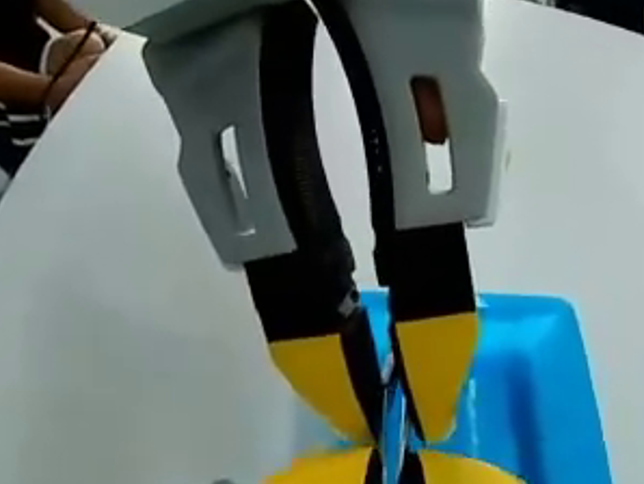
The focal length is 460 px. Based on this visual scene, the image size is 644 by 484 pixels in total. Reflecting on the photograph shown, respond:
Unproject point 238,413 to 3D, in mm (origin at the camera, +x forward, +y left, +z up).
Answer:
(227, 46, -89)

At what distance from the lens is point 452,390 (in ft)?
0.371

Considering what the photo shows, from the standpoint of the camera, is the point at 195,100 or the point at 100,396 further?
the point at 100,396

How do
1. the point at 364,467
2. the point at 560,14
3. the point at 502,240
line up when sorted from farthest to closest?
the point at 560,14, the point at 502,240, the point at 364,467

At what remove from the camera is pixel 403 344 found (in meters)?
0.112

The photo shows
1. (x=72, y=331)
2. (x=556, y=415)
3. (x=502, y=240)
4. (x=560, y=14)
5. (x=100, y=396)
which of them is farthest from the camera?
(x=560, y=14)

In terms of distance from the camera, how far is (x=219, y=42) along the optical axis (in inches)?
3.96

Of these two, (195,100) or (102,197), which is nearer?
(195,100)

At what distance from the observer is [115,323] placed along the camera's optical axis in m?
0.257

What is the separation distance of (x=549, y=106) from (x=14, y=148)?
93.7cm

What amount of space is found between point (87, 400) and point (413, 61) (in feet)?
0.790

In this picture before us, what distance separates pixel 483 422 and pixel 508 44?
1.522 ft

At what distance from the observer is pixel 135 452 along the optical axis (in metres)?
0.210

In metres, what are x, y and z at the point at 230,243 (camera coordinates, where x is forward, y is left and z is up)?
(0.116, 0.024, 0.000)

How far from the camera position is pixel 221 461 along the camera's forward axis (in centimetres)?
21.0

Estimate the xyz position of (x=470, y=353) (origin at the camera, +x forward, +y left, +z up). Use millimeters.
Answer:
(108, -37, -28)

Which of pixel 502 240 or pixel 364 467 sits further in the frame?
pixel 502 240

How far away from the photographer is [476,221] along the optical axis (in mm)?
100

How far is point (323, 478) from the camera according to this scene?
0.292 feet

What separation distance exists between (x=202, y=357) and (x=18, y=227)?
0.193 m

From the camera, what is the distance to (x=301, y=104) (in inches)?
4.55

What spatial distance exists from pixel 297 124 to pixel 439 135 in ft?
0.119

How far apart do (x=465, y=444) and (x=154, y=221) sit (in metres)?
0.243
